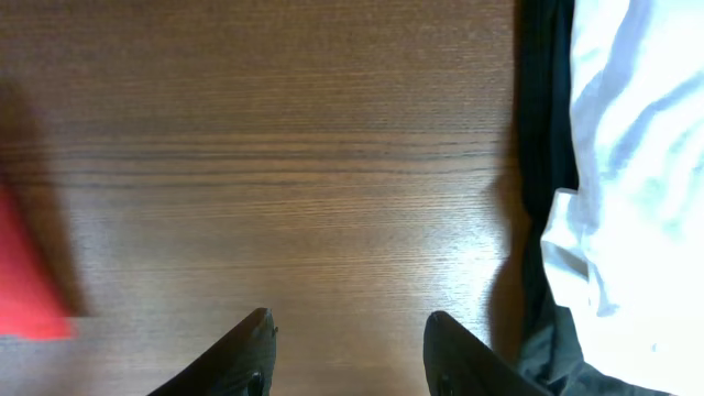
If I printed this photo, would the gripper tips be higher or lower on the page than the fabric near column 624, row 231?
Lower
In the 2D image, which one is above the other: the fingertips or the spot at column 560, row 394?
The fingertips
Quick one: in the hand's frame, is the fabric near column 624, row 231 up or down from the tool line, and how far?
Down: 28 millimetres
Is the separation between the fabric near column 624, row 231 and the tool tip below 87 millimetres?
No
